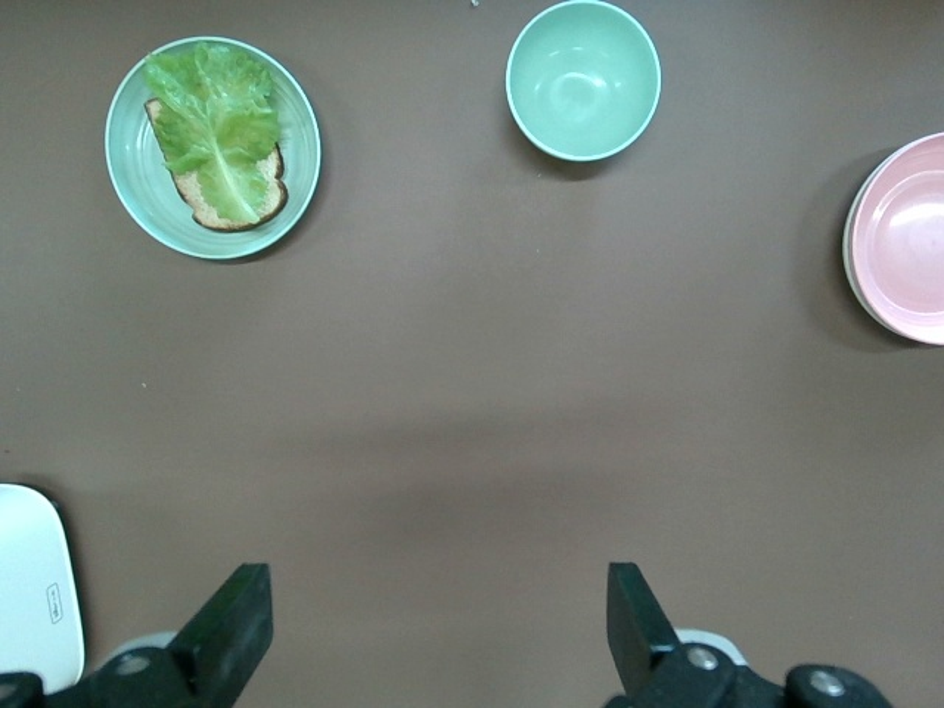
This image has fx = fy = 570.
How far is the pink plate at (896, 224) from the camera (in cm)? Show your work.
True size ~ 16.1 cm
Edges: (895, 154), (895, 329)
Size in the image = 329 - 154 = 175 px
Distance from the camera = focal length * true size / size in the image = 570 * 16.1 / 175 = 52.4 cm
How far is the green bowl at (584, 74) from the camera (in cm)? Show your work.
True size ~ 13.5 cm
Edges: (506, 80), (660, 80)
Size in the image = 660 - 506 = 154 px
Distance from the camera = focal length * true size / size in the image = 570 * 13.5 / 154 = 50.0 cm
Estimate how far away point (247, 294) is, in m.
0.563
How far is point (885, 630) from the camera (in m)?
0.600
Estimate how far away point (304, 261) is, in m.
0.559
